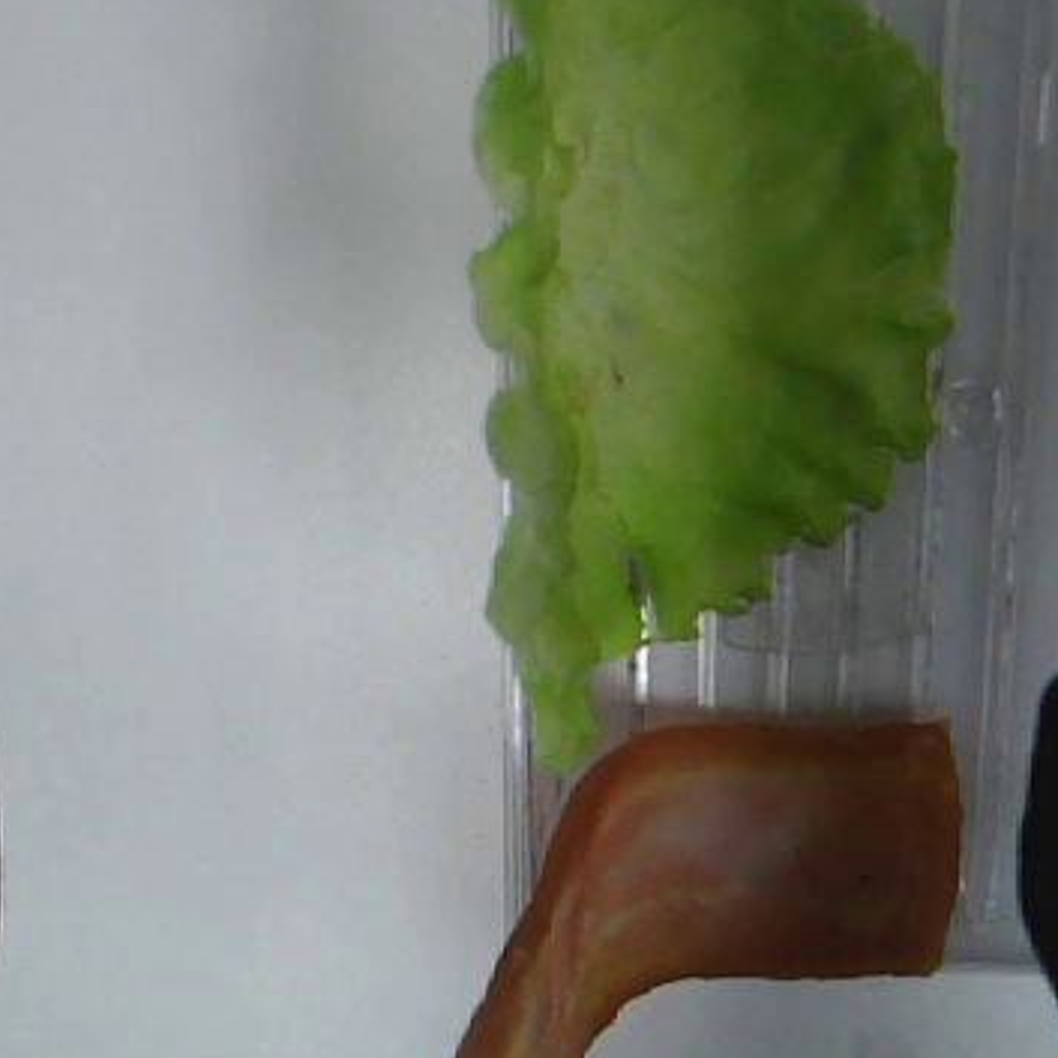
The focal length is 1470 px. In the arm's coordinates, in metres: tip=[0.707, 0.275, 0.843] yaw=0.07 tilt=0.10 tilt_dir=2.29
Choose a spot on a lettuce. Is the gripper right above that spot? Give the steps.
Lettuce: at (714, 160)
Going straight down, the gripper lands at: (540, 416)
Offset right in the image ~ 0.023 m
Offset up in the image ~ 0.040 m
Image right, in the arm's axes = (cos(yaw), sin(yaw)) = (cos(0.07), sin(0.07)) = (0.998, 0.070)
Image up, in the arm's axes = (-sin(yaw), cos(yaw)) = (-0.070, 0.998)
Move = offset right * image right + offset up * image up = 0.023 * (0.998, 0.070) + 0.040 * (-0.070, 0.998) = (0.020, 0.042) m
Goal = tip + move = (0.707, 0.275) + (0.020, 0.042) = (0.727, 0.317) m
Length of the move = sqrt(0.020**2 + 0.042**2) = 0.047 m
Lined up (within 0.02 m)? 0.047 >= 0.02, so no
